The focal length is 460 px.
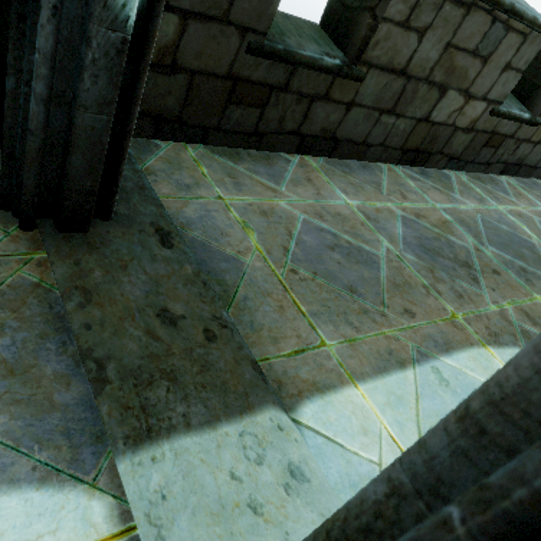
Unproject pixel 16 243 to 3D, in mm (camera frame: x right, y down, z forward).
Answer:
(-1114, -116, 1949)

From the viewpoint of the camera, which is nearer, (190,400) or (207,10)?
(190,400)

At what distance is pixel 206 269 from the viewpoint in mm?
2348

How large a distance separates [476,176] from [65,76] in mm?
5289

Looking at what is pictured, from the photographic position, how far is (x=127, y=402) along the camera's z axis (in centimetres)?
156

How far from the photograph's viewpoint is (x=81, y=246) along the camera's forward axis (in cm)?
202

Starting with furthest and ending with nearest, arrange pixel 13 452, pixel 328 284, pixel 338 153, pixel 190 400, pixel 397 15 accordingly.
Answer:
pixel 338 153, pixel 397 15, pixel 328 284, pixel 190 400, pixel 13 452

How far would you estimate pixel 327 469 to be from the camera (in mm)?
1764

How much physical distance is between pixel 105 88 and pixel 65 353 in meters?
0.99

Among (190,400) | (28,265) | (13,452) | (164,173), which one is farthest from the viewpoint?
(164,173)

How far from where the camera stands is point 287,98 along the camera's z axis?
11.5 feet

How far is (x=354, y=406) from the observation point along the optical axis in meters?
2.07

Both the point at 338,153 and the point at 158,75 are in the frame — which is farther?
the point at 338,153

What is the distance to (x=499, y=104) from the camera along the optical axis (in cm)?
507

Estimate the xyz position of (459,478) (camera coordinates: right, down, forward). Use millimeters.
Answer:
(236, 261, 596)

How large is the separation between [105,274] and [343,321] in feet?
4.11

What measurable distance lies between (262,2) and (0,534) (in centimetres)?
300

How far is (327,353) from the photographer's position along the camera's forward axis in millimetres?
2255

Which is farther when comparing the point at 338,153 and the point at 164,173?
the point at 338,153

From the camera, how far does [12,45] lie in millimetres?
1635

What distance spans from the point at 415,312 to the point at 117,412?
1.94 meters

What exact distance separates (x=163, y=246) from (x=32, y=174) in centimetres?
67

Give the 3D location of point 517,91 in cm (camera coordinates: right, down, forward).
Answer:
(301, -220, 583)
